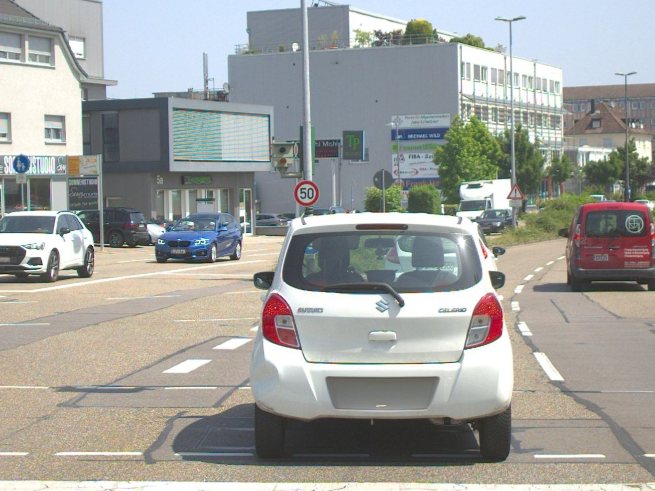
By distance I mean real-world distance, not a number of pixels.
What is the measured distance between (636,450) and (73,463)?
3.66m

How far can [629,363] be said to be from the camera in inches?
711

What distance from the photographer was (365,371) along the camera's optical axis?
10034mm

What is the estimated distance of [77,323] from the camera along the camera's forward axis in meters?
23.5

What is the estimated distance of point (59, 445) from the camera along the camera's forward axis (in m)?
11.4

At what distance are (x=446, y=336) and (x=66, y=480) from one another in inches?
92.9

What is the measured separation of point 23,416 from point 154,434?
152 centimetres

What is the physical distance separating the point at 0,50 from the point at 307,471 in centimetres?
6478

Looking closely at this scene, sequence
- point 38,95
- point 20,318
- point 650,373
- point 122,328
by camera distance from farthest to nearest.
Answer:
point 38,95 > point 20,318 > point 122,328 > point 650,373

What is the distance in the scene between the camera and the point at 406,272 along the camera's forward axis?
398 inches

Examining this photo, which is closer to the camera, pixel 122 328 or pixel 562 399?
pixel 562 399

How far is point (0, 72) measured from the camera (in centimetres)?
7280

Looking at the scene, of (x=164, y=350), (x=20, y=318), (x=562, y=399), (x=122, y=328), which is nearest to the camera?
(x=562, y=399)

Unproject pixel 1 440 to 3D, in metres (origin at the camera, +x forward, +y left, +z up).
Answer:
(11.66, 2.22, -1.32)

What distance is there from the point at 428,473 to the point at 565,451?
130 centimetres

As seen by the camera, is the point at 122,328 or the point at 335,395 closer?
the point at 335,395

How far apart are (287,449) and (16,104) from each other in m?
65.5

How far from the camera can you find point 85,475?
33.4 feet

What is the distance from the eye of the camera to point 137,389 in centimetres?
1509

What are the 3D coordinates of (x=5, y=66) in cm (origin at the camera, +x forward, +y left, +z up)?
(7310, 1373, 757)

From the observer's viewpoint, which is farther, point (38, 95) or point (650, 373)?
point (38, 95)

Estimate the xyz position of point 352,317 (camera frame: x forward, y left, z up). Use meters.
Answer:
(10.03, -0.15, -0.42)

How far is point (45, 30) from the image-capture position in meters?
76.4
